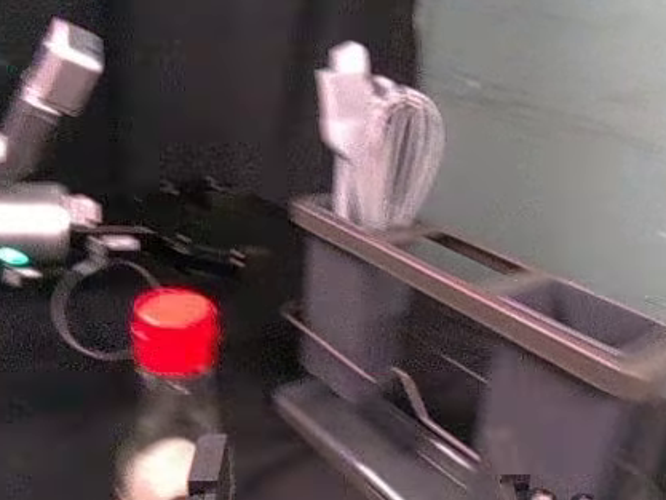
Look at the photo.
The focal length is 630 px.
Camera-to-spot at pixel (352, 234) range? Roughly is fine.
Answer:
14 inches
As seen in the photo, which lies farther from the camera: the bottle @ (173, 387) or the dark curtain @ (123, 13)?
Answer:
The dark curtain
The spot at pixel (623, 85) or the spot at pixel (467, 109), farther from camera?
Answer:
The spot at pixel (467, 109)
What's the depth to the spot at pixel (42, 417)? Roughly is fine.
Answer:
17 inches
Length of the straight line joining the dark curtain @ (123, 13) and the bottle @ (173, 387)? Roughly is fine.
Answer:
28 inches
